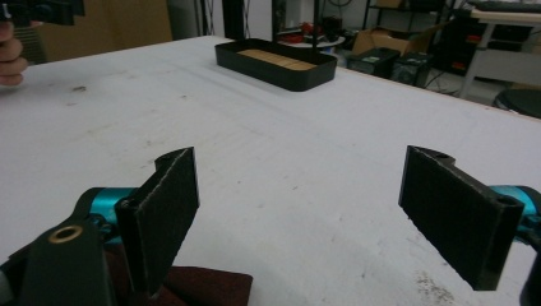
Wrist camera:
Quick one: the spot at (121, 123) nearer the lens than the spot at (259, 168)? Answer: No.
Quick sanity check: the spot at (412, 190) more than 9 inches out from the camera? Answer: No.
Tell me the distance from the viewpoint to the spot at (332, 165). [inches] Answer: 9.6 inches.
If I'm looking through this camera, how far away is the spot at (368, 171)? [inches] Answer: 9.2 inches.
